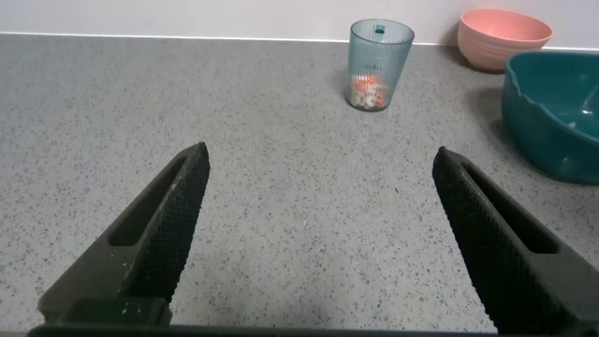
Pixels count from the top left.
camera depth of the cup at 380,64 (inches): 16.1
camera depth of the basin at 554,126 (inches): 12.8
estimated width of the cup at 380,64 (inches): 3.0
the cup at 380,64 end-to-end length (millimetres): 138
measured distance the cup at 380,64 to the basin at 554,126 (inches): 8.2
